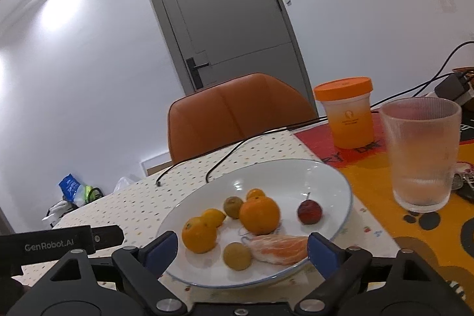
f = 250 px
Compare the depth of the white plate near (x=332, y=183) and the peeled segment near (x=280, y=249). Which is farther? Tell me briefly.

Looks like the white plate.

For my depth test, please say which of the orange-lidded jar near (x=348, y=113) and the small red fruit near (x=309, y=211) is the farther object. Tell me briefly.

The orange-lidded jar is further away.

